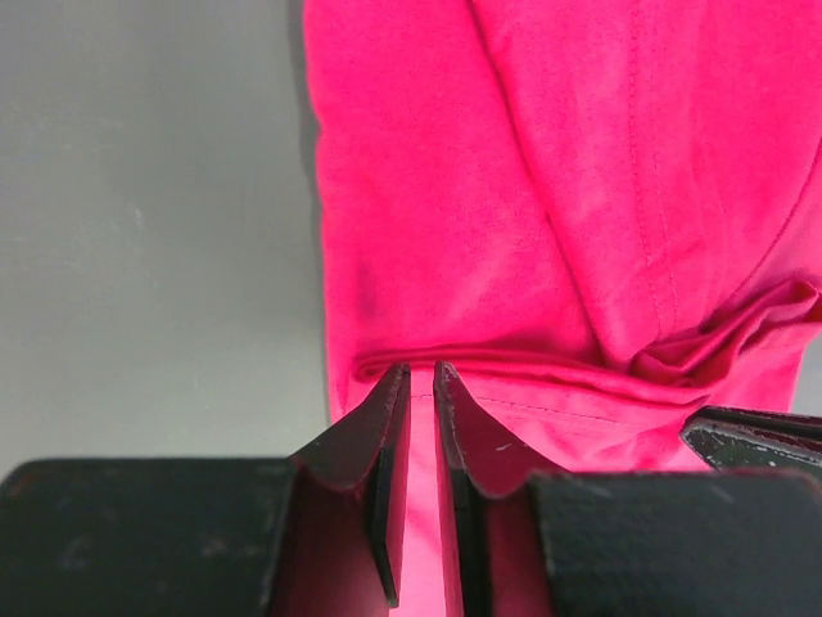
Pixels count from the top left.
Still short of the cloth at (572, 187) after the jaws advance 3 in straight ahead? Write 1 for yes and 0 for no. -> 0
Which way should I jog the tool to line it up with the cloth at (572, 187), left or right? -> right
